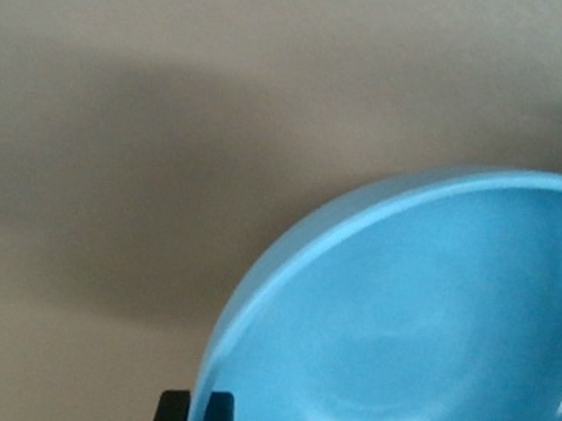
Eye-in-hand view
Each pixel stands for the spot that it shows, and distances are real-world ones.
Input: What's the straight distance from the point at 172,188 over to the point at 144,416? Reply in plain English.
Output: I'd say 14.5 centimeters.
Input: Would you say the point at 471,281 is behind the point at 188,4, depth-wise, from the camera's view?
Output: no
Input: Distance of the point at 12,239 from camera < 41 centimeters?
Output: yes
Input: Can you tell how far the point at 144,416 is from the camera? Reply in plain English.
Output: I'd estimate 36.5 centimeters.
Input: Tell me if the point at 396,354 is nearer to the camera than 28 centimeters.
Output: yes
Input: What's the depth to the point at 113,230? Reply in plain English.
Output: Around 31.8 centimeters.
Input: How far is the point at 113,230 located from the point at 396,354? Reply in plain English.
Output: They're about 17.4 centimeters apart.
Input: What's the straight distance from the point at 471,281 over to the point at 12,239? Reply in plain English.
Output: It comes to 23.2 centimeters.
